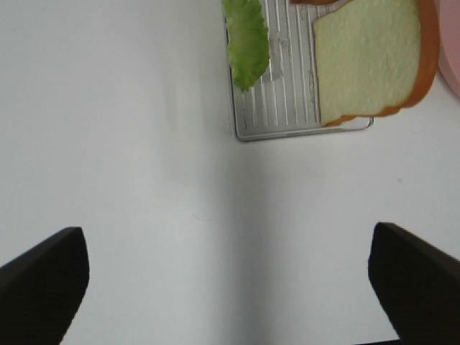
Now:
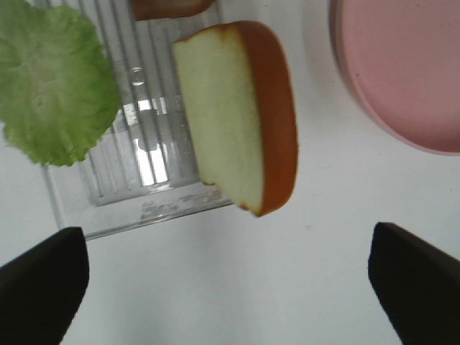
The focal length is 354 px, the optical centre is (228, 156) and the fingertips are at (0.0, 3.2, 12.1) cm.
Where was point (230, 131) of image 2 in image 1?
[380, 54]
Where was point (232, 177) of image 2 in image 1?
[376, 91]
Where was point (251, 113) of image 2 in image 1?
[411, 26]
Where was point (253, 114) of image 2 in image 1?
[413, 26]
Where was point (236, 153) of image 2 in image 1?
[388, 68]
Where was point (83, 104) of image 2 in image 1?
[248, 56]
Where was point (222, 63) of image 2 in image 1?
[380, 7]
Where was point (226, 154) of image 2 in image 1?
[371, 77]
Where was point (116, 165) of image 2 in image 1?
[259, 107]
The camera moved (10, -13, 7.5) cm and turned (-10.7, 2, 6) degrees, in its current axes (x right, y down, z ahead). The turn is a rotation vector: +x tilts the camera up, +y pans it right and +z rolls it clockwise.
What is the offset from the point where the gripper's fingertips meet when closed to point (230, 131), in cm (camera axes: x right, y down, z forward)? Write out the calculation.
Match in image 1: (380, 54)
Lens distortion: small
With the camera's turn undone = (380, 54) rotated by (10.7, -2, -6) degrees = (361, -37)
Parallax in y = -37 - 131 = -168 px
Pixels from centre = -37 - 156 = -193 px
Depth = (focal length * move down - pixels from centre * move ahead) / parallax = (354 * (-13) - (-193) * 7.5) / (-168) = (-4602 - (-1447.5)) / (-168) = -3154.5 / (-168) = 18.8 cm
Right of the camera = (x - centre x) * depth / focal length = (230 - 228) * 18.8 / 354 = 0.1 cm
Down from the camera = (y - centre y) * depth / focal length = (131 - 156) * 18.8 / 354 = -1.3 cm
From the fingertips = (right, down, depth) - fingertips = (0.1, -1.3, 18.8) - (0.0, 3.2, 12.1) = (0.1, -4.5, 6.7) cm
Between the fingers? no
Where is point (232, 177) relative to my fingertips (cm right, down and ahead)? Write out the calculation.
Match in image 1: (376, 91)
Lens distortion: small
With the camera's turn undone = (376, 91) rotated by (10.7, -2, -6) degrees = (358, 5)
Parallax in y = 5 - 177 = -172 px
Pixels from centre = 5 - 156 = -151 px
Depth = (focal length * move down - pixels from centre * move ahead) / parallax = (354 * (-13) - (-151) * 7.5) / (-172) = (-4602 - (-1132.5)) / (-172) = -3469.5 / (-172) = 20.2 cm
Right of the camera = (x - centre x) * depth / focal length = (232 - 228) * 20.2 / 354 = 0.2 cm
Down from the camera = (y - centre y) * depth / focal length = (177 - 156) * 20.2 / 354 = 1.2 cm
From the fingertips = (right, down, depth) - fingertips = (0.2, 1.2, 20.2) - (0.0, 3.2, 12.1) = (0.2, -2.0, 8.1) cm
Between the fingers? no
